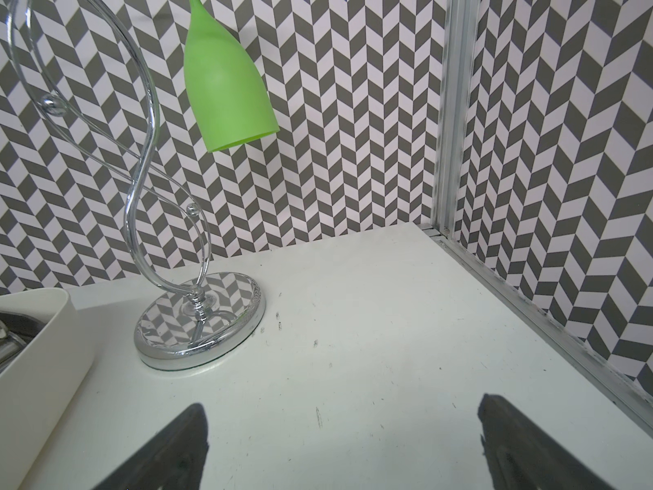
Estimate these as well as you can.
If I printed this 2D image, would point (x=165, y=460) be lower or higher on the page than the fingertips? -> Lower
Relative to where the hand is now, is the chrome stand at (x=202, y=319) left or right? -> Left
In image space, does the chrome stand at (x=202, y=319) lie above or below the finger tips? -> Above
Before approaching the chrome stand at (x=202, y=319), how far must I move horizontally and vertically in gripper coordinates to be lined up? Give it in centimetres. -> 13.9 cm to the left, 11.9 cm down
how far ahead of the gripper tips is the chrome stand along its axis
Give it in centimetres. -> Approximately 18.8 cm
